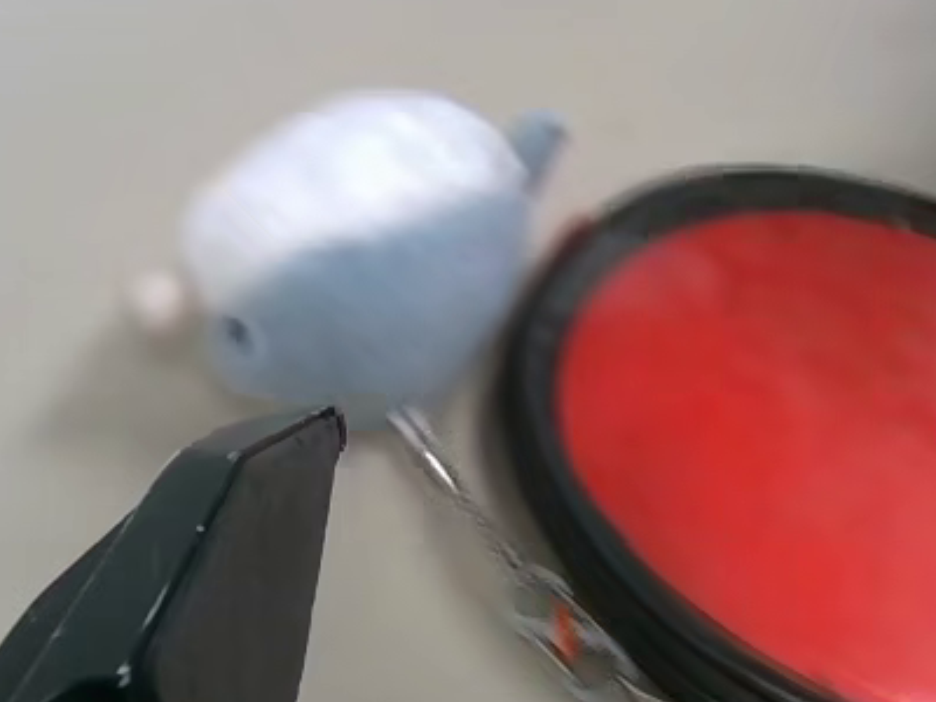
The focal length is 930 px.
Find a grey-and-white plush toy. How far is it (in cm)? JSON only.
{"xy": [352, 260], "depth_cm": 19.1}
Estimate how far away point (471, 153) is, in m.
0.211
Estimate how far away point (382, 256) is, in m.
0.194
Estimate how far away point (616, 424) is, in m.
0.211
